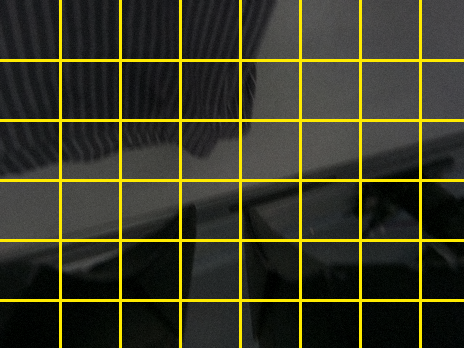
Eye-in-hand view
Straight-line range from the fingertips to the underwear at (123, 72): 4.1 inches.
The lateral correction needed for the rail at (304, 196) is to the right.
